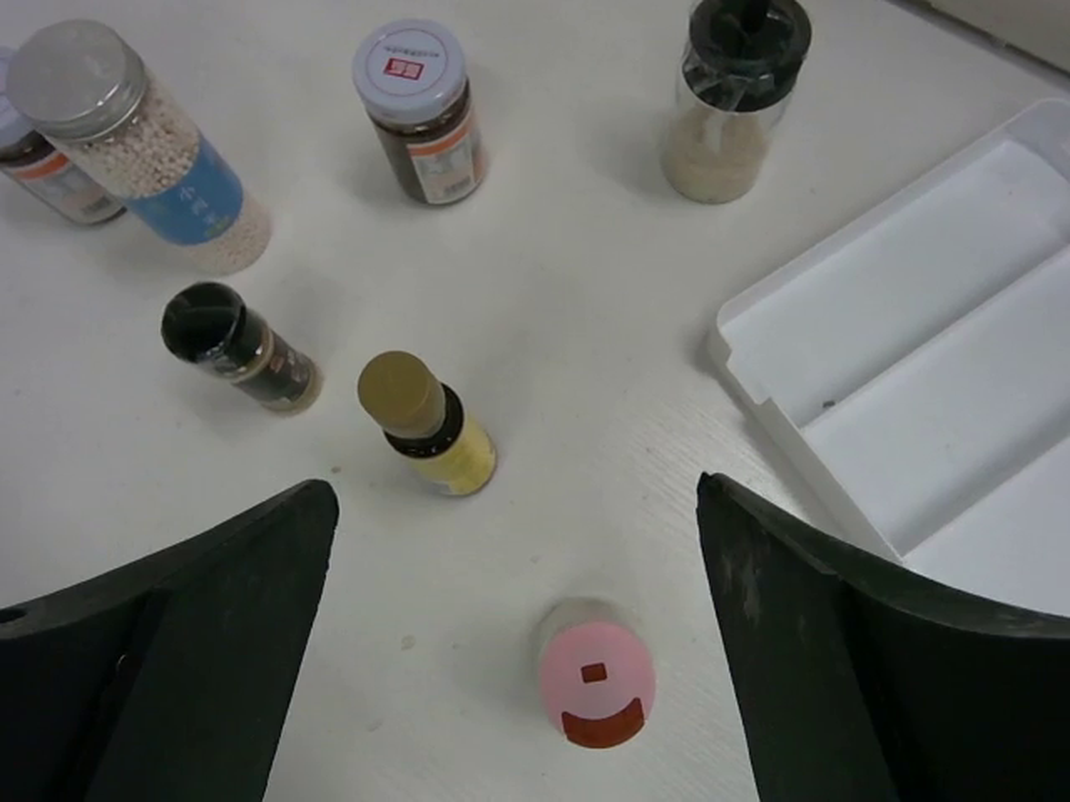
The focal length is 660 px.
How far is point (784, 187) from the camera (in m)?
0.43
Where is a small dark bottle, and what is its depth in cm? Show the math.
Position in the image: (213, 333)
Opposite edges: (226, 379), (261, 318)
Apparent size = √((261 - 226)² + (379 - 318)²) = 70 px
Real size ≈ 3.5 cm
Distance from the camera = focal length × real size / apparent size = 660 × 3.5 / 70 = 33.0 cm
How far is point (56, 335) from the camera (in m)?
0.42
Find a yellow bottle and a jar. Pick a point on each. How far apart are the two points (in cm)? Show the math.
Yellow bottle: at (422, 416), depth ≈ 25.0 cm
Jar: at (79, 82), depth ≈ 29.4 cm
Difference in the image plane ≈ 22.1 cm
Depth difference = 29.4 - 25.0 = 4.4 cm
Distance = √(difference in the image plane² + depth difference²) = √(22.1² + 4.4²) = 22.5 cm
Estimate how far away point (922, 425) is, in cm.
37.6
